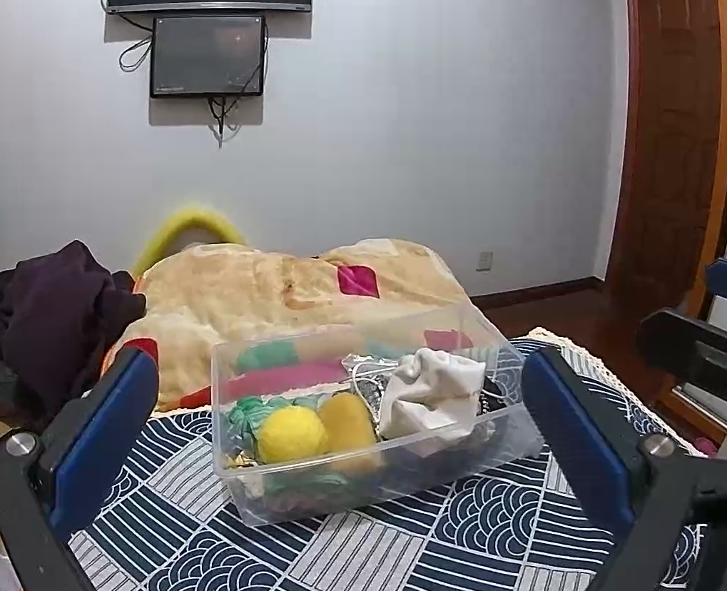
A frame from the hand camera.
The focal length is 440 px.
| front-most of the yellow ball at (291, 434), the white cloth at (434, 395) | the yellow ball |
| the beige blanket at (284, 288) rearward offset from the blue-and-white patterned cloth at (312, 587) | 59.2 centimetres |
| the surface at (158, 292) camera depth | 79.6 centimetres |
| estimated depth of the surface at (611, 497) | 7.2 centimetres |
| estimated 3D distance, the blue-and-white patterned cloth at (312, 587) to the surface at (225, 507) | 9.6 centimetres |
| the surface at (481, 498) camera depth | 31.2 centimetres |
